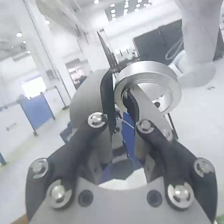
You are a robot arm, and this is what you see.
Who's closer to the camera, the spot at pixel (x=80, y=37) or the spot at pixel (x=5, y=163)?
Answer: spot at pixel (x=5, y=163)
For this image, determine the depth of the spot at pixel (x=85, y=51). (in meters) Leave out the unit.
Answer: 6.98
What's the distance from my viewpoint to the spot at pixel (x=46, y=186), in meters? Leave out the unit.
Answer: 0.07
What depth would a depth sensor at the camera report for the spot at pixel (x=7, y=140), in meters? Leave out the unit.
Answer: 4.04
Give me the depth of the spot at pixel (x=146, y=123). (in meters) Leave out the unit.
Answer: 0.09
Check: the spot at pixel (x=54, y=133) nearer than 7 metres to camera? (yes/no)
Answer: yes
